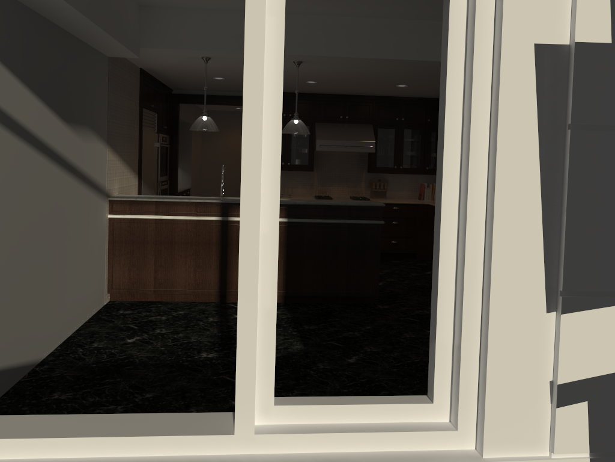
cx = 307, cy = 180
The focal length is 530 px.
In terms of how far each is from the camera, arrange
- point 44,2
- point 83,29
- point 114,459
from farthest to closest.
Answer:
point 83,29 > point 44,2 > point 114,459

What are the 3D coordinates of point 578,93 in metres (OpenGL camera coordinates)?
(0.86, 0.28, -1.68)

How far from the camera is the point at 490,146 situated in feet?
5.67

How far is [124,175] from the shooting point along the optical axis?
19.5 ft

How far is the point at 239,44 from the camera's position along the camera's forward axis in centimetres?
535

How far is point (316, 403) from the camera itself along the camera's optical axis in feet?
5.89

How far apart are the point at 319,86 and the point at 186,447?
6465 millimetres

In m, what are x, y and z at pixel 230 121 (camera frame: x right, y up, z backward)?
(-1.78, 1.36, -12.23)

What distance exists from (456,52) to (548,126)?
0.38m

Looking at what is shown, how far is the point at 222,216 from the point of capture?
549cm

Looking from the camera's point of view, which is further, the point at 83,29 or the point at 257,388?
the point at 83,29

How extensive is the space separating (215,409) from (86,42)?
324 centimetres

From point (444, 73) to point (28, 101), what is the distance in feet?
9.66

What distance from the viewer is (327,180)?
349 inches

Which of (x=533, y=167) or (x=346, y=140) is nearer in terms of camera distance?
(x=533, y=167)

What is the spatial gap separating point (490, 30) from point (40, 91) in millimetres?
3212

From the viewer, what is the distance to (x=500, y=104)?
5.50 feet

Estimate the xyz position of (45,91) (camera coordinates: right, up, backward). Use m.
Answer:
(-1.89, 0.65, -3.84)

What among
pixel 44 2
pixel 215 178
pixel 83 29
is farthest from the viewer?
pixel 215 178

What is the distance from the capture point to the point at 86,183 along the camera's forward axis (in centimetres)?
475

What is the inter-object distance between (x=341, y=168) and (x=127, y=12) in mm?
4813

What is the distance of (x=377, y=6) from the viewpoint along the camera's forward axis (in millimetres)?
5015

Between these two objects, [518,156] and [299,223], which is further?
[299,223]
